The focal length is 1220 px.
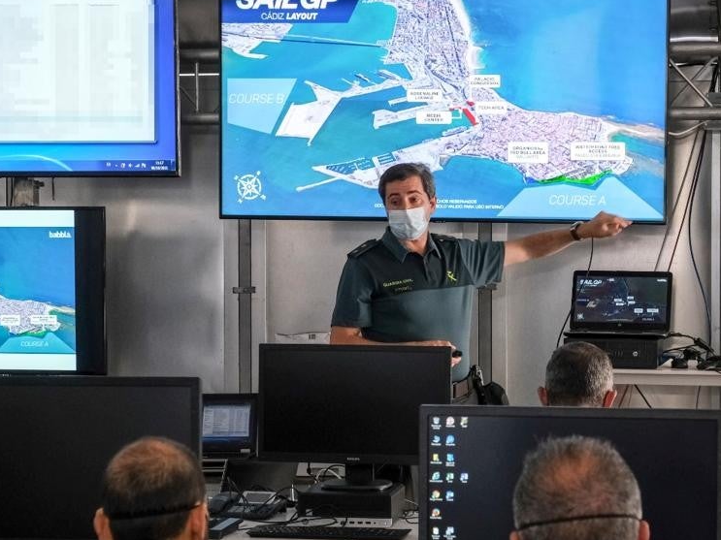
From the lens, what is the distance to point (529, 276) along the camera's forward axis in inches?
206

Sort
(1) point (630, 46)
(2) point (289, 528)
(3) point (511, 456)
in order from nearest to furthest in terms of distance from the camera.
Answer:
1. (3) point (511, 456)
2. (2) point (289, 528)
3. (1) point (630, 46)

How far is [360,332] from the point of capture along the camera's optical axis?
14.0ft

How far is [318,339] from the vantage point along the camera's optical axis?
5.40m

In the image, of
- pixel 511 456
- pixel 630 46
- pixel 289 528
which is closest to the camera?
pixel 511 456

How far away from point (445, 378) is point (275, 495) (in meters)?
0.74

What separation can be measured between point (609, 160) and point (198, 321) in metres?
1.96

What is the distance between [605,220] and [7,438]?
2223mm

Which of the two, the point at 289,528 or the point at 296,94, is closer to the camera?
the point at 289,528

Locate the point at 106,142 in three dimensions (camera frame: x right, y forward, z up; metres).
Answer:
(-1.07, 5.17, 0.54)

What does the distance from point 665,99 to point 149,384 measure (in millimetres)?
2799

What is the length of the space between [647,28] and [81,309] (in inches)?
103

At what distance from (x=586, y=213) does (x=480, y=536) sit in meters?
2.60

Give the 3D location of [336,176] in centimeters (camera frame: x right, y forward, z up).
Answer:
(-10, 505, 38)

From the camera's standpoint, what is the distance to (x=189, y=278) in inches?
217

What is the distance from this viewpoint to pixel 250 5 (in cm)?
505

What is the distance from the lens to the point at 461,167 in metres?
4.95

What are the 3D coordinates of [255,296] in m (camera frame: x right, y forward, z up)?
(-0.46, 5.44, -0.12)

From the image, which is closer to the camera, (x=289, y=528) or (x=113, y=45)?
(x=289, y=528)

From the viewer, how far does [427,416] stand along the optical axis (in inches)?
98.3

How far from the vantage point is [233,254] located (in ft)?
17.9

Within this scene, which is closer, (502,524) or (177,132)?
(502,524)

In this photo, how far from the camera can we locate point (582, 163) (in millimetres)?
4861
